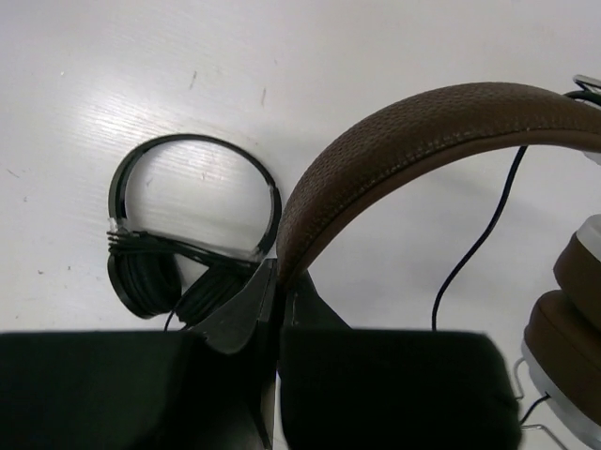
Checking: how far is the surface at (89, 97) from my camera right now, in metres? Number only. 0.32
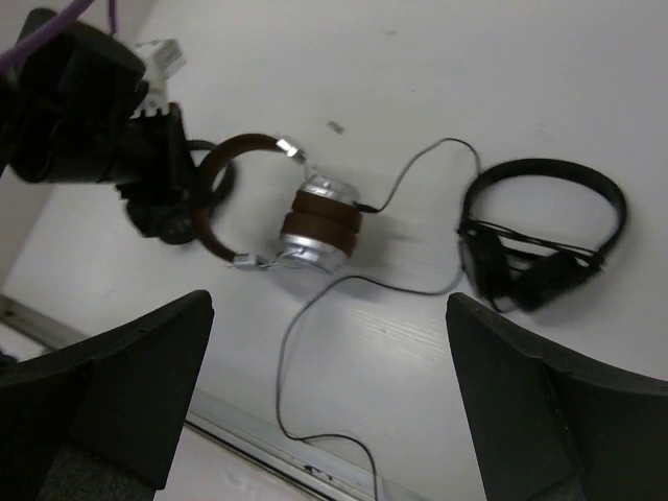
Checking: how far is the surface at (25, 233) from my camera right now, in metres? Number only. 0.74
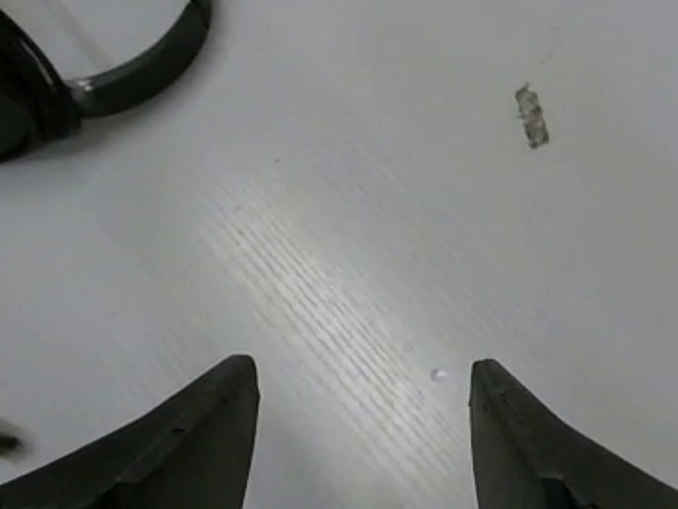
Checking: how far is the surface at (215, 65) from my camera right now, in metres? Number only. 0.37
